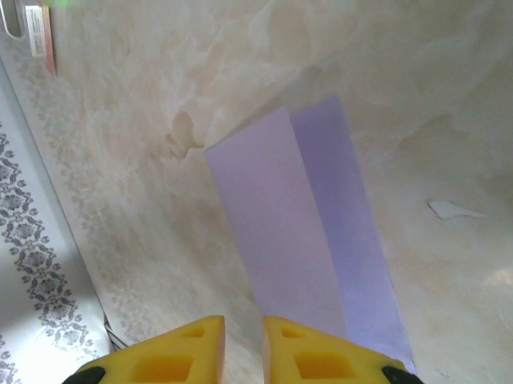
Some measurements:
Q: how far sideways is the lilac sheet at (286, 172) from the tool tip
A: Right 2.1 cm
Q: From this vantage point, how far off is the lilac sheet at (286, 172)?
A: Around 15.8 cm
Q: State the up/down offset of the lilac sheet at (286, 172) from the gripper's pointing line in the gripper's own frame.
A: Up 1.8 cm
